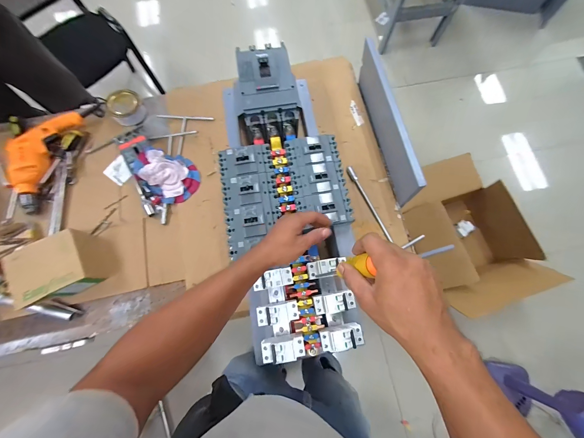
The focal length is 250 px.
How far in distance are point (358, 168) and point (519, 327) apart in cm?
120.7

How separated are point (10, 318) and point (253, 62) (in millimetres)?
953

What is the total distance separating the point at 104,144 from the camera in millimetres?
808

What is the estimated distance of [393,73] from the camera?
1878mm

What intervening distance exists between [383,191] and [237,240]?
18.00 inches

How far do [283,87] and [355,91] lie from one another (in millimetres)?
307

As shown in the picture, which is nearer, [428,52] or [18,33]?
[18,33]

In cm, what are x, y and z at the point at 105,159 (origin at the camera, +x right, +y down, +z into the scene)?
(-58.9, -18.9, 78.3)

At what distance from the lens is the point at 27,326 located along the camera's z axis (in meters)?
0.680

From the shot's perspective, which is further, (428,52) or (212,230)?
(428,52)

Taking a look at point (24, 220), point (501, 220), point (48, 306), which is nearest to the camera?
point (48, 306)

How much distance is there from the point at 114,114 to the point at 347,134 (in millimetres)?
735

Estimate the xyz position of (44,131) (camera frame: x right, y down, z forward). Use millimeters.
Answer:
(-724, -256, 726)

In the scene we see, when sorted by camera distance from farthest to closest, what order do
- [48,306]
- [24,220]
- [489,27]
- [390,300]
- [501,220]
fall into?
1. [489,27]
2. [501,220]
3. [24,220]
4. [48,306]
5. [390,300]

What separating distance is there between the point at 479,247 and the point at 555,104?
1303 millimetres

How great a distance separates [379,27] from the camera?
1.873 meters

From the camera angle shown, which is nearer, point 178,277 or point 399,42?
point 178,277

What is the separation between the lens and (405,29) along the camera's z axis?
1774 millimetres

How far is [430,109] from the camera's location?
1699 mm

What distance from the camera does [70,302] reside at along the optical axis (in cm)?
65.7

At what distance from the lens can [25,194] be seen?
2.349 feet

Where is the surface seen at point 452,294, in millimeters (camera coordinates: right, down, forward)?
(663, 311, 1024)

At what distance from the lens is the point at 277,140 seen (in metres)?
0.696
